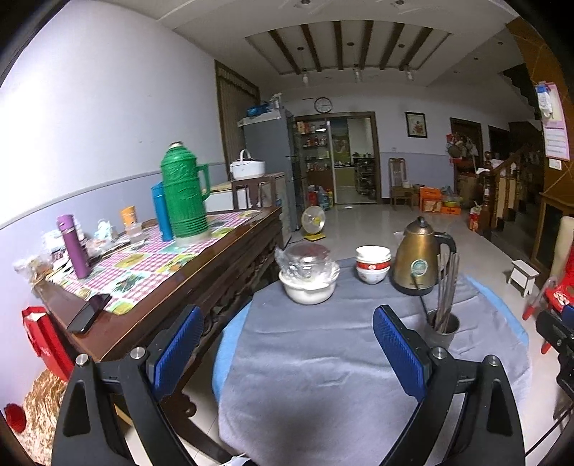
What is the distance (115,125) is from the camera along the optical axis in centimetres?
96.5

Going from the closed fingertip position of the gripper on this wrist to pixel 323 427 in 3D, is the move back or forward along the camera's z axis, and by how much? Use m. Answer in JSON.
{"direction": "forward", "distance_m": 0.156}

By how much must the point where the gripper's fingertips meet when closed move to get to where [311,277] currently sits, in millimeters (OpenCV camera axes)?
(70, 52, 470)

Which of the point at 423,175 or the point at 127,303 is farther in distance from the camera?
the point at 423,175

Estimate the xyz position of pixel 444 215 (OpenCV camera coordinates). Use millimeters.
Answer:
(2929, -568, 3295)

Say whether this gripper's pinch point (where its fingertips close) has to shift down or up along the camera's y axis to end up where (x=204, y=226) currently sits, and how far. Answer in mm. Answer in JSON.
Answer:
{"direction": "up", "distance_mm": 101}

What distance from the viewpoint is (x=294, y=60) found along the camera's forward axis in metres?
2.601

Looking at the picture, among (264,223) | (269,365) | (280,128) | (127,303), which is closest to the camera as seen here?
(127,303)

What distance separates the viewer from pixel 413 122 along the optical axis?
357.9cm

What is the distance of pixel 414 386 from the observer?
0.200 feet

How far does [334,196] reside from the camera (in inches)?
183.20

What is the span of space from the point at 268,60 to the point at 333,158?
257.3 centimetres

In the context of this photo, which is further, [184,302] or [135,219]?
[135,219]

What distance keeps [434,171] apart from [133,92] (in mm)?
5213

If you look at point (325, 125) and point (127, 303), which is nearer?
point (127, 303)

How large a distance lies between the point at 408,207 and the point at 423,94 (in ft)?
8.699

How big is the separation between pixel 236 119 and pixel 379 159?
305.4cm

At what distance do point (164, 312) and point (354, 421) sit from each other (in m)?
0.414

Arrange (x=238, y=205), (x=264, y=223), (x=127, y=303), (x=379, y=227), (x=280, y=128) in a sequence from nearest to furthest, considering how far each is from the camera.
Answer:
(x=127, y=303) < (x=264, y=223) < (x=238, y=205) < (x=280, y=128) < (x=379, y=227)

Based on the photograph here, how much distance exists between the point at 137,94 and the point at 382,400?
6.862 feet

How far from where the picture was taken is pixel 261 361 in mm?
455

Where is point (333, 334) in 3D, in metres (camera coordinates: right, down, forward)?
(0.119, 0.224, 0.514)

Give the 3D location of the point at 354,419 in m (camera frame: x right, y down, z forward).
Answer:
(0.123, 0.312, 0.291)

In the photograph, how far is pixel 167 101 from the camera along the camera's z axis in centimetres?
140.9

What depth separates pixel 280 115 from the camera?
2.647 metres

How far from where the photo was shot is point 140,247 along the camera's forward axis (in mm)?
714

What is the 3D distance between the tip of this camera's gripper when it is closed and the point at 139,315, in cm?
34.6
